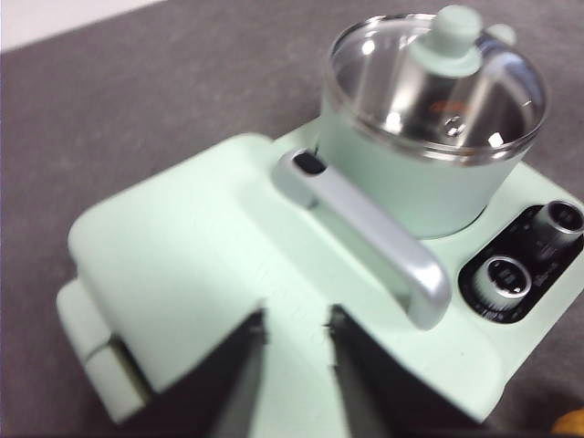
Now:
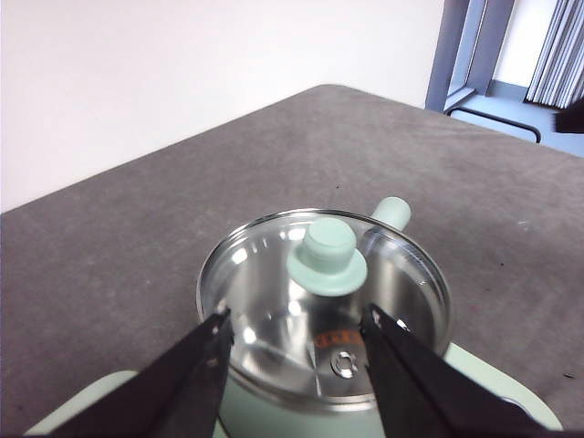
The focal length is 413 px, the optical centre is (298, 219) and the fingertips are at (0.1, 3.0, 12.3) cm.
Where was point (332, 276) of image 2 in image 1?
[450, 60]
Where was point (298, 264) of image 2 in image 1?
[422, 48]
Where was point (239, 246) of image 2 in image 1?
[369, 38]
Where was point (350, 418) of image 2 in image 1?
[440, 166]
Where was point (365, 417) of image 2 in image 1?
[449, 167]
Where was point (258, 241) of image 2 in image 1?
[382, 39]
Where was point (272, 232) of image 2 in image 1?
[396, 33]
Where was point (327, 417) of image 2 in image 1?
[426, 163]
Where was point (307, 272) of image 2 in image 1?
[428, 55]
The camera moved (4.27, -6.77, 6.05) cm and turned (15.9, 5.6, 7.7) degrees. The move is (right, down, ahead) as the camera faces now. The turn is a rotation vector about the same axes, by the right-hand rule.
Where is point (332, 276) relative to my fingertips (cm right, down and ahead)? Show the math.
Match in image 1: (450, 60)
Lens distortion: small
Corrected for the turn = (450, 60) rotated by (-15.9, -5.6, -7.7) degrees = (384, 170)
Disparity in y = 170 - 276 = -106 px
Pixels from centre = 170 - 219 = -49 px
Depth = (focal length × move down - pixels from centre × move ahead) / disparity = (413 × (-6.77) - (-49) × 6.05) / (-106) = (-2796.01 - (-296.45)) / (-106) = -2499.56 / (-106) = 23.6 cm
Right of the camera = (x - centre x) × depth / focal length = (332 - 298) × 23.6 / 413 = 1.9 cm
Down from the camera = (y - centre y) × depth / focal length = (276 - 219) × 23.6 / 413 = 3.3 cm
Offset = (right, down, depth) - fingertips = (1.9, 3.3, 23.6) - (0.1, 3.0, 12.3) = (1.8, 0.3, 11.3) cm
Between the fingers? no
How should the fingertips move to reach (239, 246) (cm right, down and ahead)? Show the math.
Match in image 1: (369, 38)
Lens distortion: small
Corrected for the turn = (369, 38) rotated by (-15.9, -5.6, -7.7) degrees = (309, 159)
Disparity in y = 159 - 246 = -87 px
Pixels from centre = 159 - 219 = -60 px
Depth = (focal length × move down - pixels from centre × move ahead) / disparity = (413 × (-6.77) - (-60) × 6.05) / (-87) = (-2796.01 - (-363)) / (-87) = -2433.01 / (-87) = 28.0 cm
Right of the camera = (x - centre x) × depth / focal length = (239 - 298) × 28.0 / 413 = -4.0 cm
Down from the camera = (y - centre y) × depth / focal length = (246 - 219) × 28.0 / 413 = 1.8 cm
Offset = (right, down, depth) - fingertips = (-4.0, 1.8, 28.0) - (0.1, 3.0, 12.3) = (-4.1, -1.2, 15.7) cm
Between the fingers? no
